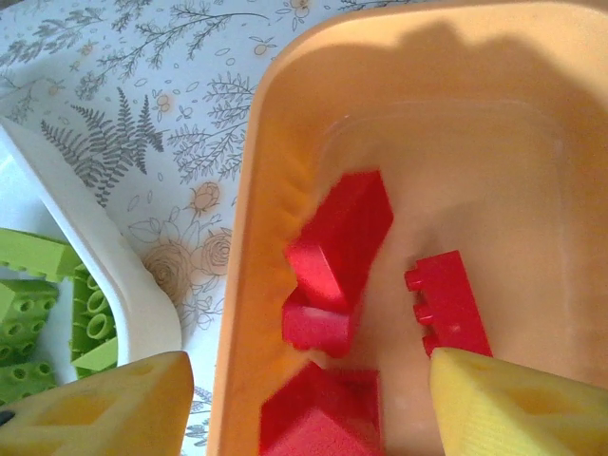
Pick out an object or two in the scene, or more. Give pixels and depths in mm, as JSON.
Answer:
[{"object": "orange tub", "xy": [245, 285], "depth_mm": 159}]

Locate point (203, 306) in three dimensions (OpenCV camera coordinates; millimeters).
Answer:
(-63, 48, 227)

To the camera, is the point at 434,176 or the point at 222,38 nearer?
the point at 434,176

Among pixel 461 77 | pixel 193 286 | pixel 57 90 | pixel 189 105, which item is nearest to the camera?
pixel 461 77

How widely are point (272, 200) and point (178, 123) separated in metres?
0.122

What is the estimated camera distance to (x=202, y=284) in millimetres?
230

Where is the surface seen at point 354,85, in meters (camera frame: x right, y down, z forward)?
(0.025, -0.075, 0.196)

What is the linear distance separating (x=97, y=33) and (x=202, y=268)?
0.714 feet

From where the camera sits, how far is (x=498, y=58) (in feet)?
0.563

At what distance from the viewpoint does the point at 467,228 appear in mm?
194

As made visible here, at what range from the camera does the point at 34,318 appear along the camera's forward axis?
0.241 m

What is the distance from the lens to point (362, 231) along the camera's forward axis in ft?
0.570

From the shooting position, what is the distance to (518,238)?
18.7 centimetres

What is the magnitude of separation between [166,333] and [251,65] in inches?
7.08

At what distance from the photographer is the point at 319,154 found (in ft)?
0.717

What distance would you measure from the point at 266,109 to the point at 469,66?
0.102 m

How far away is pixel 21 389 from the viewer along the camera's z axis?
21.9cm

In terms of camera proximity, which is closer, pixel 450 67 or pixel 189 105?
pixel 450 67
